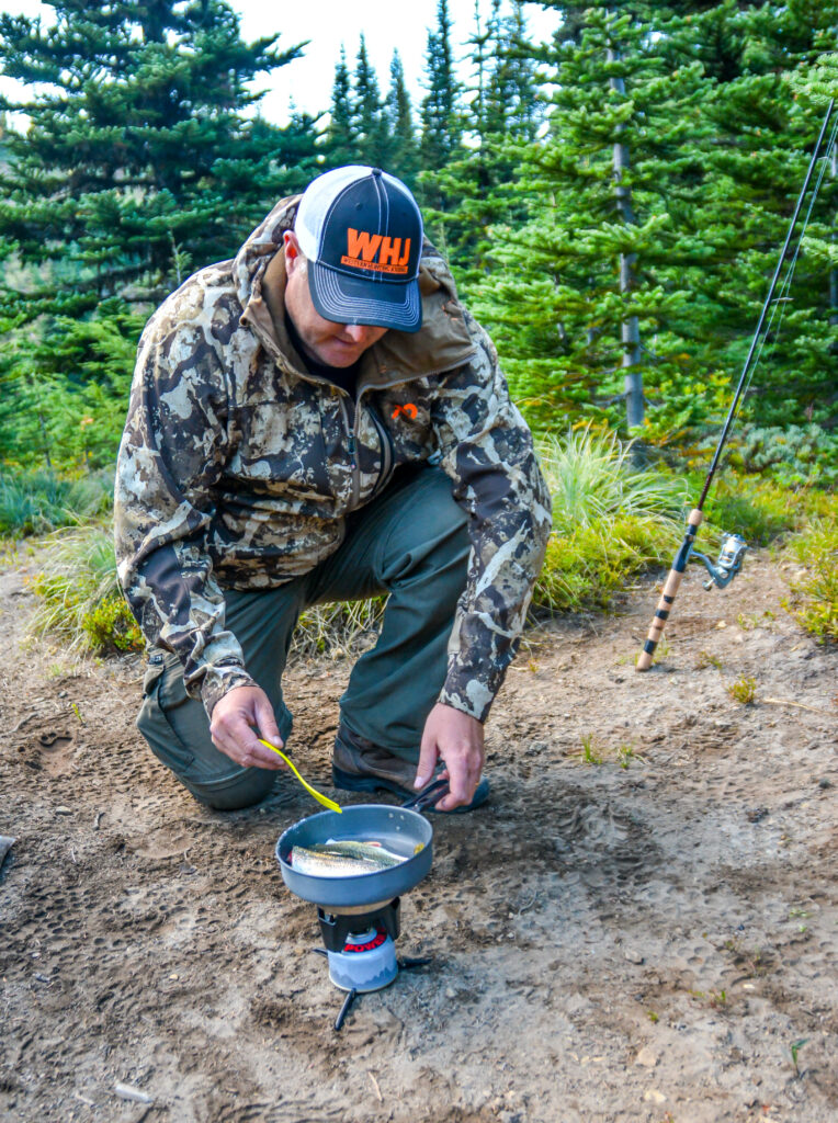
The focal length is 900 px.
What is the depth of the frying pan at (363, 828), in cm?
185.5
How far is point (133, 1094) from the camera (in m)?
1.676
